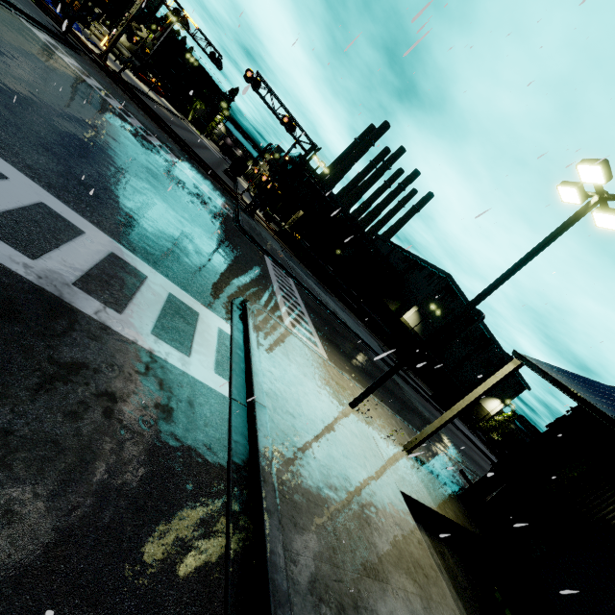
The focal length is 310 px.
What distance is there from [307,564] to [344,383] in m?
8.06

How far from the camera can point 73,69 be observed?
17078mm

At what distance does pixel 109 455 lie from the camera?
3400 millimetres

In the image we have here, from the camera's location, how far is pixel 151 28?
7275 centimetres

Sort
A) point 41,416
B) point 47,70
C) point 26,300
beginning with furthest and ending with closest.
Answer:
point 47,70
point 26,300
point 41,416

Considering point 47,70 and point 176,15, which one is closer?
point 47,70

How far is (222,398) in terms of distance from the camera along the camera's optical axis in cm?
575

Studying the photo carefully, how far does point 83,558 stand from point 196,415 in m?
2.32

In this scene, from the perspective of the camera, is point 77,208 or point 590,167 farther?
point 590,167

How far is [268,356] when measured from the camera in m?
8.14

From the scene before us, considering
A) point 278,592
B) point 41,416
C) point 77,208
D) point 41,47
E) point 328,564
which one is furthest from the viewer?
point 41,47

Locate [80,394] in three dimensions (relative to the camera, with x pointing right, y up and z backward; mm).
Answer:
(-2705, -1035, -3660)

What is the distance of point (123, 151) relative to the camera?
1284cm

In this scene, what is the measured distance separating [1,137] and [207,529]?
8.50m

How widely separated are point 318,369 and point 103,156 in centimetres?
1036

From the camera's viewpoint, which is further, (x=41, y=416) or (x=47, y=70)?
(x=47, y=70)

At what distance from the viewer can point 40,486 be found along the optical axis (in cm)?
275

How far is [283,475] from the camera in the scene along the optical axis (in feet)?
16.6

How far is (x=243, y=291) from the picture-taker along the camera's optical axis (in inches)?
455

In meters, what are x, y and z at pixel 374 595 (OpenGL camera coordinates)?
(1.01, -4.34, -4.64)

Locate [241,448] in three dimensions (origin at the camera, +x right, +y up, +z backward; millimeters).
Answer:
(-1080, -2311, -5047)

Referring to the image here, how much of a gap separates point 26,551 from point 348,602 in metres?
3.86

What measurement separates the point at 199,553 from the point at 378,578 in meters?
3.31
